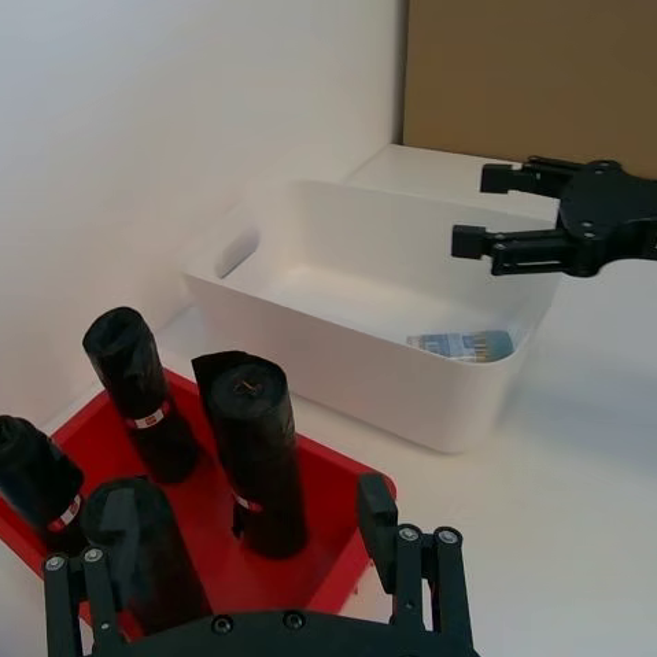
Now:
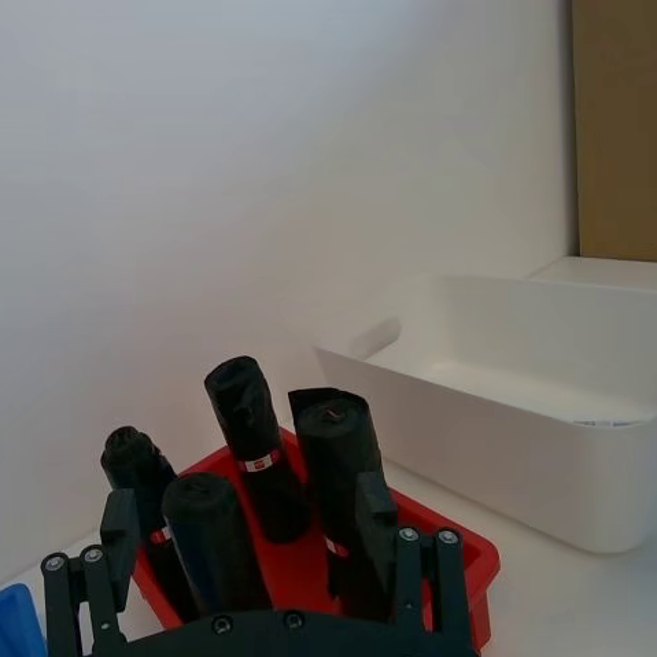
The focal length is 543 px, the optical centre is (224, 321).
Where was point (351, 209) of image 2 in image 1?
[206, 106]
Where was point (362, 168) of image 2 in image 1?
[217, 57]
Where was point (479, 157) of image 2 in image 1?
[326, 43]
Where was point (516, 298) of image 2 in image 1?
[372, 208]
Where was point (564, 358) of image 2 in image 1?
[410, 265]
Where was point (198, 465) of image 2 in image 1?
[71, 423]
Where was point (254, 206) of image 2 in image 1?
[101, 107]
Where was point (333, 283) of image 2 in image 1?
[190, 190]
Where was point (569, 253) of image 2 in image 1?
[394, 140]
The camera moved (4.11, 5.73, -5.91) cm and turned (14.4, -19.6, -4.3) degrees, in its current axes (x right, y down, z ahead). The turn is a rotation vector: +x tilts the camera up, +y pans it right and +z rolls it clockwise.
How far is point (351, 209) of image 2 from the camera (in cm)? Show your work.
Match in image 1: (206, 106)
Lens distortion: small
Without the rotation = (206, 106) rotated by (-14.4, 19.6, 4.3) degrees = (404, 253)
Shift in x = 404 − 351 = 53 px
Pixels from centre = 404 − 224 = 180 px
Depth = (focal length × move right − pixels from centre × move ahead) ÷ shift = (543 × 4.11 − 180 × (-5.91)) ÷ 53 = (2231.73 − (-1063.8)) ÷ 53 = 3295.53 ÷ 53 = 62.2 cm
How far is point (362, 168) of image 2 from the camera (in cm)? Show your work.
Match in image 1: (217, 57)
Lens distortion: small
Without the rotation = (217, 57) rotated by (-14.4, 19.6, 4.3) degrees = (417, 208)
Shift in x = 417 − 362 = 55 px
Pixels from centre = 417 − 224 = 193 px
Depth = (focal length × move right − pixels from centre × move ahead) ÷ shift = (543 × 4.11 − 193 × (-5.91)) ÷ 55 = (2231.73 − (-1140.63)) ÷ 55 = 3372.36 ÷ 55 = 61.3 cm
